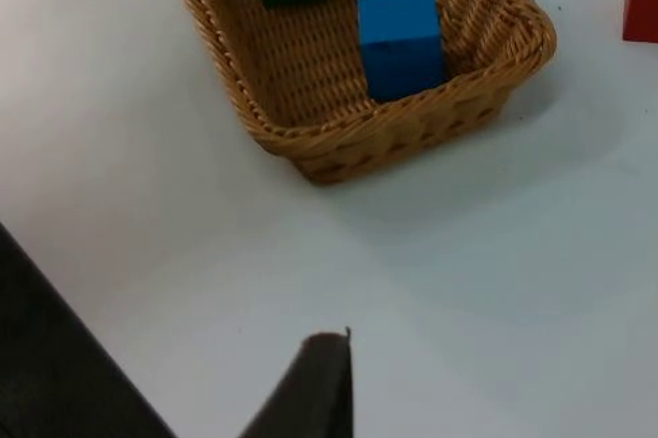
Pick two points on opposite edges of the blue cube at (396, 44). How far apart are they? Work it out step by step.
Actual size ≈ 5.0 cm
Edges: (360, 50), (440, 38)
Apparent size = √((440 - 360)² + (50 - 38)²) = 81 px
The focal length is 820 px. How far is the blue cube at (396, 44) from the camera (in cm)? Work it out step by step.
Distance from the camera = focal length × actual size / apparent size = 820 × 5.0 / 81 = 50.6 cm
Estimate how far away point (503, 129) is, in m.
0.530
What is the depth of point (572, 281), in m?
0.452
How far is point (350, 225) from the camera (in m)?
0.486
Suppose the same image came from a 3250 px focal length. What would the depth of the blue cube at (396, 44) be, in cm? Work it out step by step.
Distance from the camera = focal length × actual size / apparent size = 3250 × 5.0 / 81 = 200.6 cm
